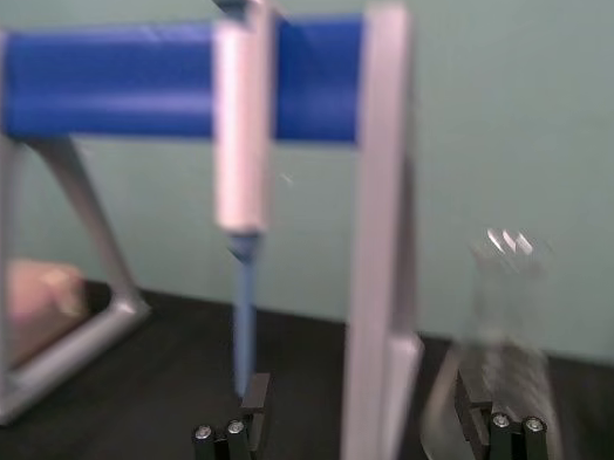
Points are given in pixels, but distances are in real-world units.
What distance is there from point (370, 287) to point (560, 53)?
1.462 ft

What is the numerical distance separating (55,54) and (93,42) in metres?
0.03

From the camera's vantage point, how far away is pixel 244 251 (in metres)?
0.25

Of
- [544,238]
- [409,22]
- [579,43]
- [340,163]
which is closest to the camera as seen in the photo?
[409,22]

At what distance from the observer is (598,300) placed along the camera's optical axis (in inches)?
23.54

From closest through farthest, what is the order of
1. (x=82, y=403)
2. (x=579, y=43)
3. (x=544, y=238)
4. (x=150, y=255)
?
(x=82, y=403), (x=579, y=43), (x=544, y=238), (x=150, y=255)

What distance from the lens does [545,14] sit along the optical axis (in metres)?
0.51

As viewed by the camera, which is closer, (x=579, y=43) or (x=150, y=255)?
(x=579, y=43)

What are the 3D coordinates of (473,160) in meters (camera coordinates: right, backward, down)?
(0.221, -0.597, -0.092)

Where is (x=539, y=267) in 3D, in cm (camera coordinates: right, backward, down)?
(11.8, -22.7, 1.9)

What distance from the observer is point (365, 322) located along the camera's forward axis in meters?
0.25

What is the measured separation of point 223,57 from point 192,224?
25.03 inches

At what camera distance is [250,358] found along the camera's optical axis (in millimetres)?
265

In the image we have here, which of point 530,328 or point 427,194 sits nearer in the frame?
point 530,328

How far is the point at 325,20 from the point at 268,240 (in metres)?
0.57

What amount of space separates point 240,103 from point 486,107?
1.423 ft

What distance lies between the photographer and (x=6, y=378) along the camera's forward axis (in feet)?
1.16

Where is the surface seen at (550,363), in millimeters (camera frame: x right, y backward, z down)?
(200, -366, 110)

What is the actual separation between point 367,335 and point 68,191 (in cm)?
29.6

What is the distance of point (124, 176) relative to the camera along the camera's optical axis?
2.810ft

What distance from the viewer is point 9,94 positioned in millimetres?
326

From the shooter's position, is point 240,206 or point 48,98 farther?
point 48,98

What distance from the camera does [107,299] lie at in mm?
522
